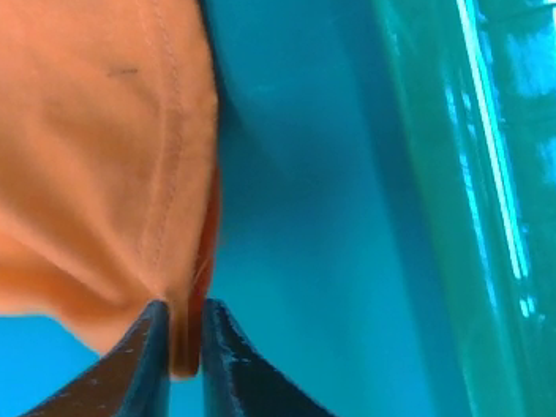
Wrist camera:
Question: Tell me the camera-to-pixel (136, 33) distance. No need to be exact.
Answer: 182 millimeters

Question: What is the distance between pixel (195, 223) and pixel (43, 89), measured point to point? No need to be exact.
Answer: 68 millimeters

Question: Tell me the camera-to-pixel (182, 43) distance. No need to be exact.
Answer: 180 millimeters

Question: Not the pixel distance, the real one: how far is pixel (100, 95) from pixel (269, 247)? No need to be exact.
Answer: 72 millimeters

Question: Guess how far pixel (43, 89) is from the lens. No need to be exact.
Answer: 195 millimeters

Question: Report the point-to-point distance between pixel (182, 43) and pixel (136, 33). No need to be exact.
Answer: 15 millimeters

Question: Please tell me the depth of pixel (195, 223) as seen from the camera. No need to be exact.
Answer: 186 millimeters

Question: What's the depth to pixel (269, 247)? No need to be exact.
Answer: 199 millimeters

